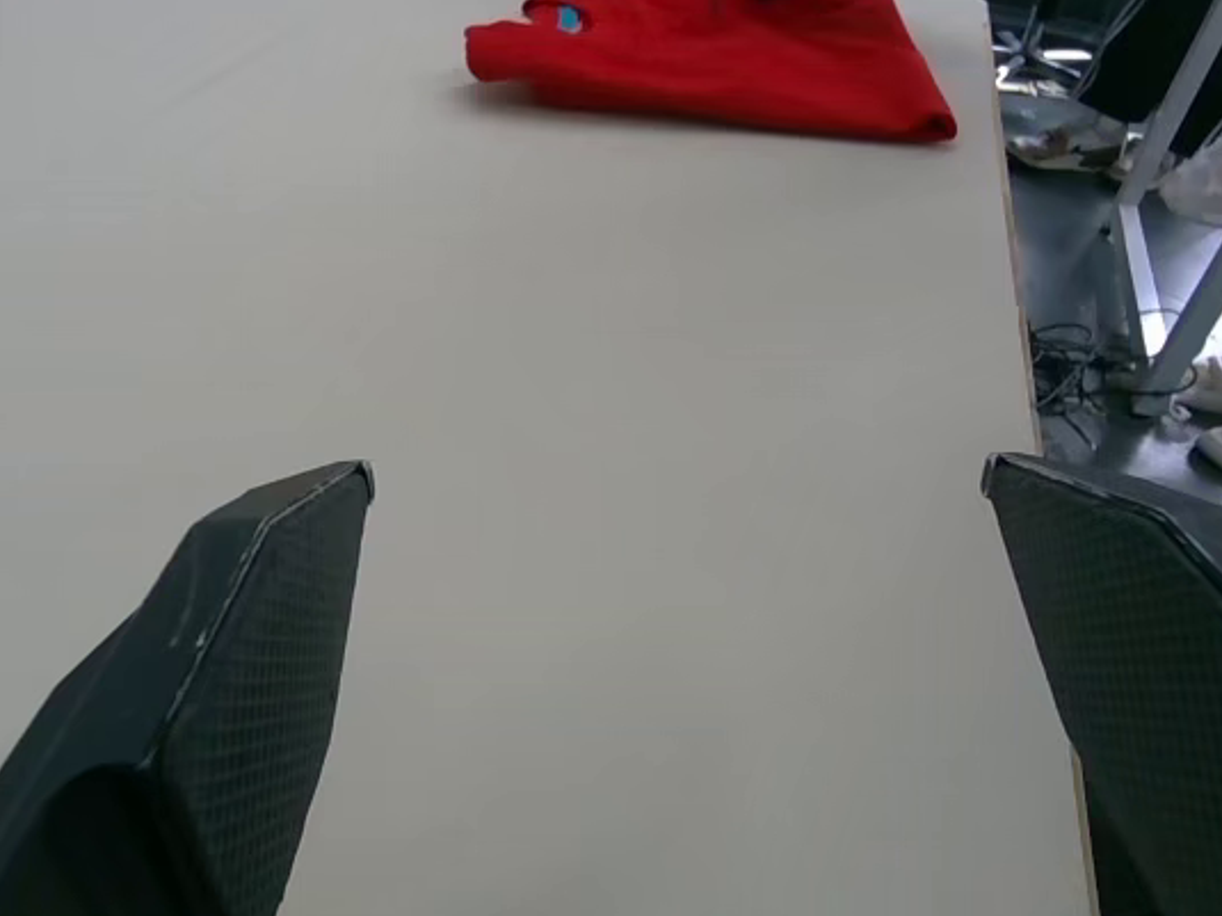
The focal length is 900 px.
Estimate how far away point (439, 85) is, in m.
0.48
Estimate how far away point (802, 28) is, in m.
0.52
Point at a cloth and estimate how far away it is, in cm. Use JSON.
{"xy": [679, 37], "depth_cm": 49.7}
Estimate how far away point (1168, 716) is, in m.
0.07
